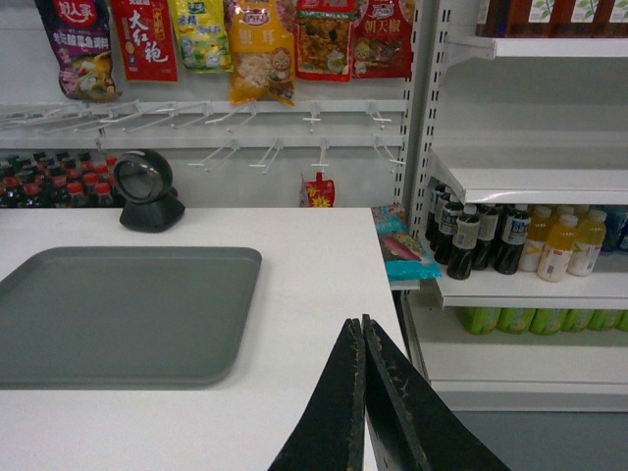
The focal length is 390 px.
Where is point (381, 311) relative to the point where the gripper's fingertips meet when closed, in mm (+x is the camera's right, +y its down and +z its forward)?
(68, 64, 400)

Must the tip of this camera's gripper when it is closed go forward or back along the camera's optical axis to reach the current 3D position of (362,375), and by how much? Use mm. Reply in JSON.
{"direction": "back", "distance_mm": 21}

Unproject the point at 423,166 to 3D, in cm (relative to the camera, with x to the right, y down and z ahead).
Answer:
(30.9, -23.2, 118.6)

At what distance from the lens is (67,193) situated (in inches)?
40.35

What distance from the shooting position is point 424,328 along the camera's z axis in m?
1.288

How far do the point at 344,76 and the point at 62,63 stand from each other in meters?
0.724

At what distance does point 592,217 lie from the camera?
1018 mm

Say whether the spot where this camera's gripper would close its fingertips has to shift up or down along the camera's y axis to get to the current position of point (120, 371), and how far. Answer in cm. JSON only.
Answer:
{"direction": "down", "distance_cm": 11.3}

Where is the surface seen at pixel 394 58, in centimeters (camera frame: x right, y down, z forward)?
(18.7, -46.8, 99.4)

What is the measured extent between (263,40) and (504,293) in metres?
0.884

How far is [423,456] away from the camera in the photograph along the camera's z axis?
0.062 meters

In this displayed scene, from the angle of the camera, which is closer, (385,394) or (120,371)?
(385,394)

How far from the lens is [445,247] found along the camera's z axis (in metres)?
1.084

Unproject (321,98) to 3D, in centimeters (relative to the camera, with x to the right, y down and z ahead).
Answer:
(0.2, -39.8, 108.2)

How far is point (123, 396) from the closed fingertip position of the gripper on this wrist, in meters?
0.381

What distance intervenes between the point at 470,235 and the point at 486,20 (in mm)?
494

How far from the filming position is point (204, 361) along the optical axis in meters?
0.425

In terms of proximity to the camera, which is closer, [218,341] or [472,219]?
[218,341]

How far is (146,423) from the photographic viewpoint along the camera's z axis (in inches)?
14.47

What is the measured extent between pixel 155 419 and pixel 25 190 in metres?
0.900

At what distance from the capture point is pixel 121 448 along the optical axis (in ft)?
1.135

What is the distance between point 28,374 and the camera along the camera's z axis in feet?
1.358

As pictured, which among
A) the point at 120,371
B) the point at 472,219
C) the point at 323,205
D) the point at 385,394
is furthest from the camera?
the point at 323,205

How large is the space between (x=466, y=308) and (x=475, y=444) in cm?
127.0

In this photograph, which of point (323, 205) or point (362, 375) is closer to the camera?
point (362, 375)

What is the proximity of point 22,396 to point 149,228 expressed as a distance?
33.5 centimetres

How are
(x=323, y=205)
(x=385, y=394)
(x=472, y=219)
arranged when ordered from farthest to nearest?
(x=323, y=205) > (x=472, y=219) > (x=385, y=394)
